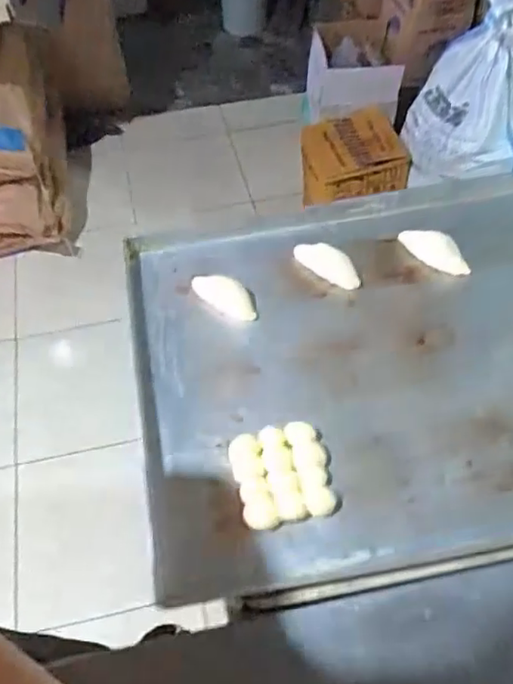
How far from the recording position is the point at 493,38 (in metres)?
1.504

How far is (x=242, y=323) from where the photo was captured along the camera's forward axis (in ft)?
2.303

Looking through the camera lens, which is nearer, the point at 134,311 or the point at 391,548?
the point at 391,548

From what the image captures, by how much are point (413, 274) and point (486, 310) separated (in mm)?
96

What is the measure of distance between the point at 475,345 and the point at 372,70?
4.653 ft

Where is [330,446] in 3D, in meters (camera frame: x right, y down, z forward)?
(0.074, 0.104, 0.602)

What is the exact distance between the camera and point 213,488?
0.576m

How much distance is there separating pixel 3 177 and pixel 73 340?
1.728 feet

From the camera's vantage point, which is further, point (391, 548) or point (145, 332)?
point (145, 332)

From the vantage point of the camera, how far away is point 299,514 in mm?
555

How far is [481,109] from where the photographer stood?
1.609 meters

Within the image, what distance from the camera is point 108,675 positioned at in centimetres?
47.0

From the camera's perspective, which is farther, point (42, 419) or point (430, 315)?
point (42, 419)

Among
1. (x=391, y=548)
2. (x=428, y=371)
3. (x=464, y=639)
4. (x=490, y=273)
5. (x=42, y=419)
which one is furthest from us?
(x=42, y=419)

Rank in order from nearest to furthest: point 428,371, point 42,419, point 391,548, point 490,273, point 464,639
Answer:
point 464,639 < point 391,548 < point 428,371 < point 490,273 < point 42,419

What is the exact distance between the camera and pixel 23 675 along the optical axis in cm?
35.3

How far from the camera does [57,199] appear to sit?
181.5 cm

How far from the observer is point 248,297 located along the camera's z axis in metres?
0.710

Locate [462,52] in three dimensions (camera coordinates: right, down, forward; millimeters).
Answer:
(530, -748, 1556)

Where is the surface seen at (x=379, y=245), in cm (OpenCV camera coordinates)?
(15.9, -12.5, 77.8)

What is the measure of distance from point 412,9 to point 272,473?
1710mm

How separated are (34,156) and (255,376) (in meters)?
1.388

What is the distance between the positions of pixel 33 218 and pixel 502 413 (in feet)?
5.251
